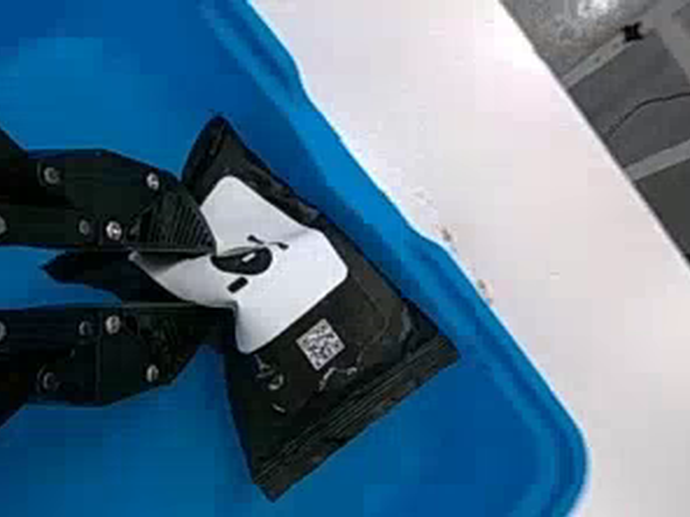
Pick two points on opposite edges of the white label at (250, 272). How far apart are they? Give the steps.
True size ≈ 4.4 cm
Opposite edges: (208, 222), (292, 322)
Apparent size = sqrt((292 - 208)^2 + (322 - 222)^2) = 131 px
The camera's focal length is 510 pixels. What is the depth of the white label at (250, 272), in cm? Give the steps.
Depth = focal length * true size / apparent size = 510 * 4.4 / 131 = 17.1 cm
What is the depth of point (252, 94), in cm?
19.7
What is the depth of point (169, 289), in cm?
15.7
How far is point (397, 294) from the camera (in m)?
0.191
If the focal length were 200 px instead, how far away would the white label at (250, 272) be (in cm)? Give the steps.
Depth = focal length * true size / apparent size = 200 * 4.4 / 131 = 6.7 cm
